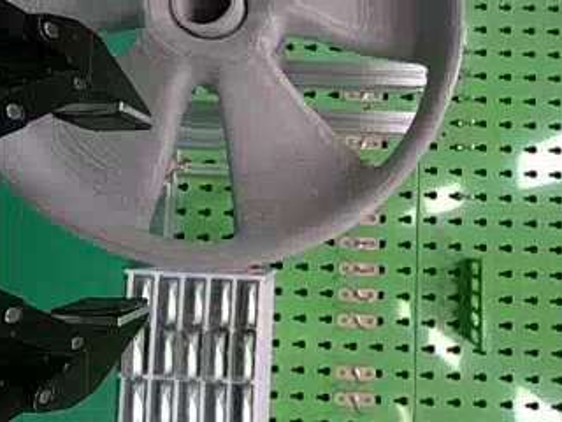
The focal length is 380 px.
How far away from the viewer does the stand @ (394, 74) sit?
31.0 centimeters
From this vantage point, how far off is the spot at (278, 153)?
21.2 centimeters
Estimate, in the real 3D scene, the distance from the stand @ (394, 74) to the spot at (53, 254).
48.3 centimeters
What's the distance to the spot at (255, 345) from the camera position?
55.1 centimeters
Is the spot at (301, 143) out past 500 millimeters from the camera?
nope
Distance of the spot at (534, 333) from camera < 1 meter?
yep
